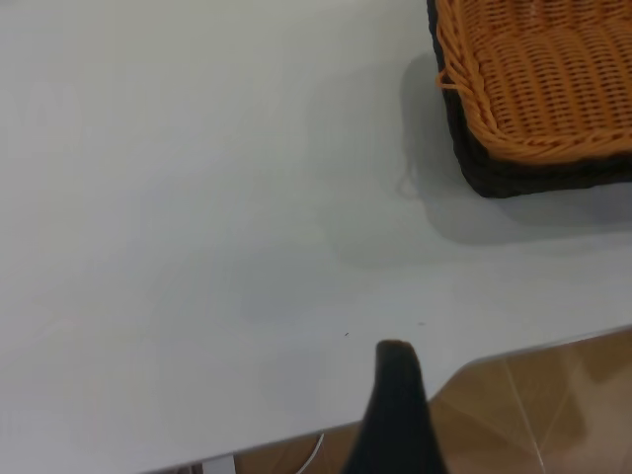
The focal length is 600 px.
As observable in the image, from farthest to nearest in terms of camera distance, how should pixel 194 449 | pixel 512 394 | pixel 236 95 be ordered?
1. pixel 512 394
2. pixel 236 95
3. pixel 194 449

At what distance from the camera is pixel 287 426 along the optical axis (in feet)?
1.485

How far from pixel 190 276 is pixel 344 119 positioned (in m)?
0.218

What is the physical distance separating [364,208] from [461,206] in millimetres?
87

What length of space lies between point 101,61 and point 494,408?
4.272 feet

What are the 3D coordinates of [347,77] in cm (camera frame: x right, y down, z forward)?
(2.5, -17.2, 62.6)

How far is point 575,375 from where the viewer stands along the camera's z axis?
1601 mm

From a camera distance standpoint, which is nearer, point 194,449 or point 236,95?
point 194,449

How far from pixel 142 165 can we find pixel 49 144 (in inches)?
3.77

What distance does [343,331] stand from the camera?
489mm

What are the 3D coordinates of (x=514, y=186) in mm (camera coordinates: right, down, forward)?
(158, -48, 501)

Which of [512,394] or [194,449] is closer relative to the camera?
[194,449]

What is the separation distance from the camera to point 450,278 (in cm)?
51.1

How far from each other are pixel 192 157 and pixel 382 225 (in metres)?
0.194

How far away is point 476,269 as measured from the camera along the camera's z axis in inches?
20.26

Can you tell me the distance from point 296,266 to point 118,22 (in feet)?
1.186

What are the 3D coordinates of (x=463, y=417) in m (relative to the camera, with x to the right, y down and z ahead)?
(0.360, 0.444, 1.557)

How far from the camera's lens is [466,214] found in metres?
0.542

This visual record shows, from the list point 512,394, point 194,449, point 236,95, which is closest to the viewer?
point 194,449

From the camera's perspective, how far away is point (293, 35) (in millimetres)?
654

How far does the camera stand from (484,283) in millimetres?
508

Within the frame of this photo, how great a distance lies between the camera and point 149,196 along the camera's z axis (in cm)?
55.8

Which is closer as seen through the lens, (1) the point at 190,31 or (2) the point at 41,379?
(2) the point at 41,379
